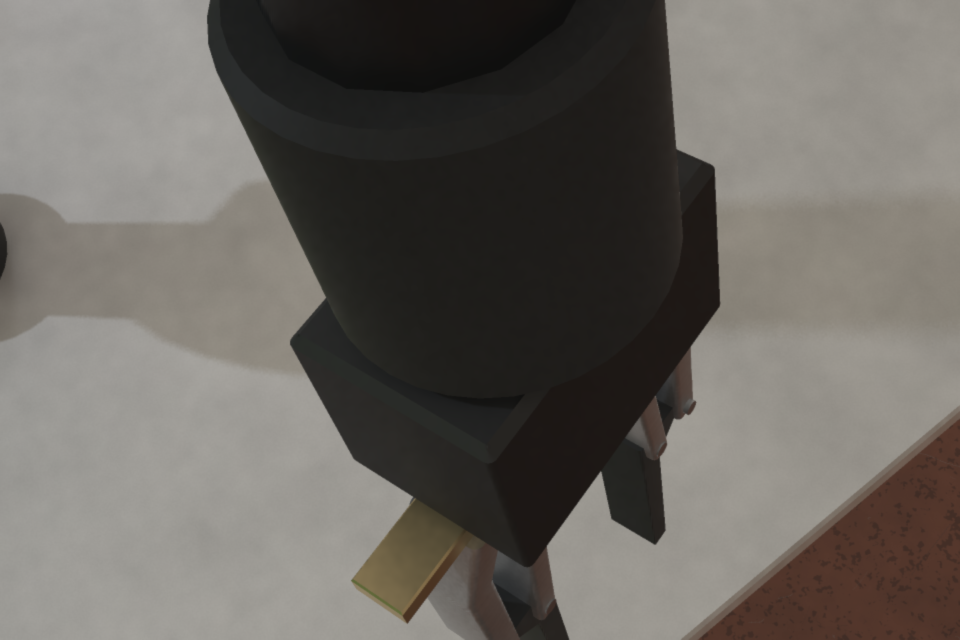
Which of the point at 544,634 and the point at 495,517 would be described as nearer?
the point at 495,517

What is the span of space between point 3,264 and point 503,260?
0.544m

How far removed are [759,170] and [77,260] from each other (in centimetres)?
35.8

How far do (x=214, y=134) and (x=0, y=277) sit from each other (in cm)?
13.5

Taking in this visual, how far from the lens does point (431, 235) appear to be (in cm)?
20.3

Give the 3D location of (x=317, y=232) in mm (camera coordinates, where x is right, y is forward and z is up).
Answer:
(-26, 216, 14)

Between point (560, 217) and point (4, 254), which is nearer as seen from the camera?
point (560, 217)

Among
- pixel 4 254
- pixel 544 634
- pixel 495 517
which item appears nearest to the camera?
pixel 495 517

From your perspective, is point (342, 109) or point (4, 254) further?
point (4, 254)

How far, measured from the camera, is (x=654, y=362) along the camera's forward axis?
29.1 centimetres

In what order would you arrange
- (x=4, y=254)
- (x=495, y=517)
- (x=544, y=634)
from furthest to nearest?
1. (x=4, y=254)
2. (x=544, y=634)
3. (x=495, y=517)

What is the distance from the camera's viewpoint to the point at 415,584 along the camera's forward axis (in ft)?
0.950

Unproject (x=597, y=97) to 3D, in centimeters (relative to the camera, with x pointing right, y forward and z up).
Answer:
(1.7, 19.1, 3.1)

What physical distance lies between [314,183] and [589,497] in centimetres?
45.2

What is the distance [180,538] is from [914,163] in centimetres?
41.9

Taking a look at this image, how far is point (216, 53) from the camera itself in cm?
20.4

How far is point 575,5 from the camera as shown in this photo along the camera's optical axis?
0.194m

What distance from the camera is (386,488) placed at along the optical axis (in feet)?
2.095

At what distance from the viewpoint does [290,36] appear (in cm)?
19.1

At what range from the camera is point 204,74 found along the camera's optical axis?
75.3cm

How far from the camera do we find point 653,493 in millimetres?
394

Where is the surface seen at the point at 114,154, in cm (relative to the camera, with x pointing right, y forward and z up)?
(-19.7, 73.0, 8.9)

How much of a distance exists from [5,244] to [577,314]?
539 mm
